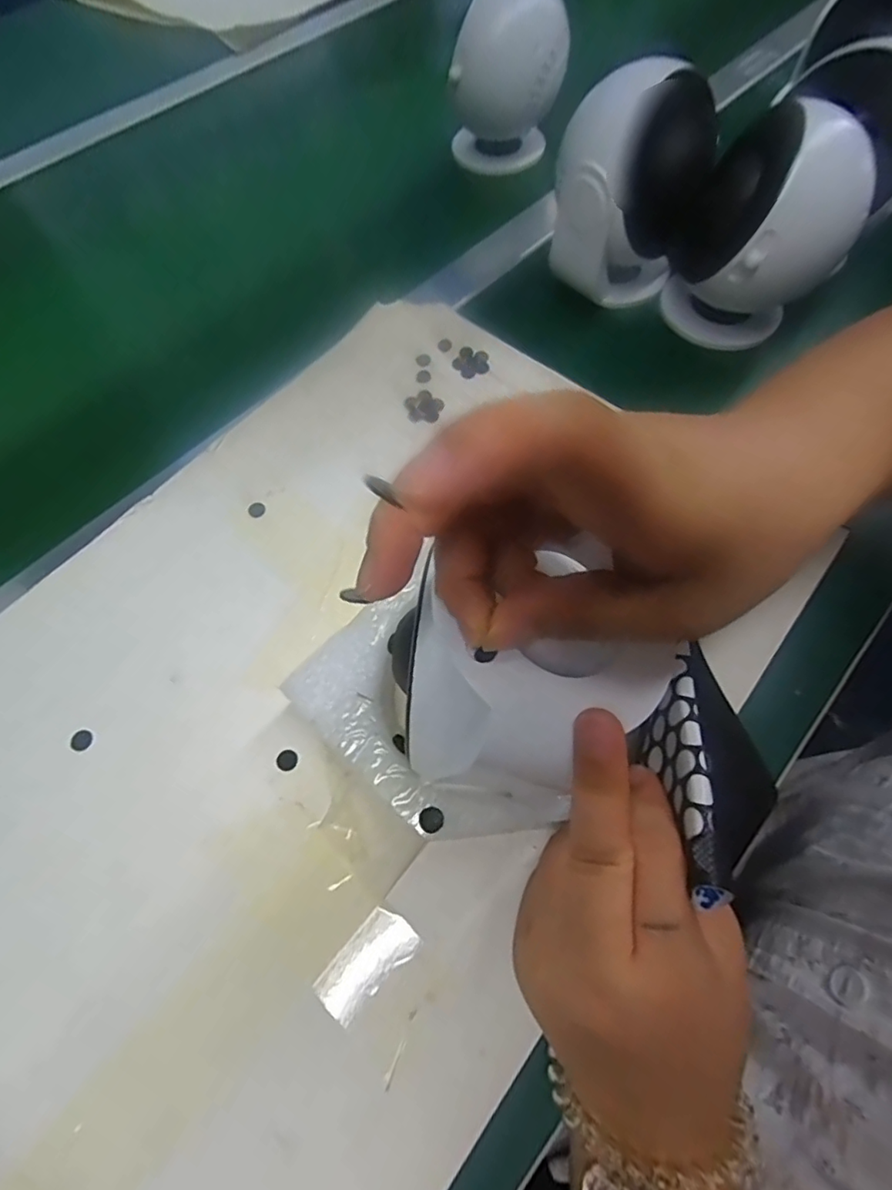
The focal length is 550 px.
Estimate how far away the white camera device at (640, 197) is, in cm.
37.2
